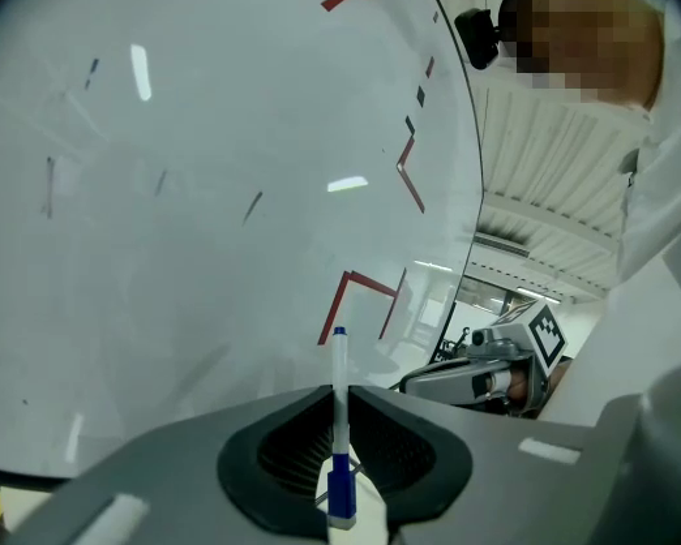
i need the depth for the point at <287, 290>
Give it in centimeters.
Its depth is about 14.9 centimeters.
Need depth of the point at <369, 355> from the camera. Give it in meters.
About 0.294 meters from the camera.
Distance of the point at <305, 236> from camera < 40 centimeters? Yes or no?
yes
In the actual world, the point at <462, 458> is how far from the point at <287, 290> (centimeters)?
approx 14.2 centimeters
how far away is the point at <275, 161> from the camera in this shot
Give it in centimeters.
Its depth is about 11.6 centimeters.
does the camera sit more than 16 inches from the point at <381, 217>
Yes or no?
no
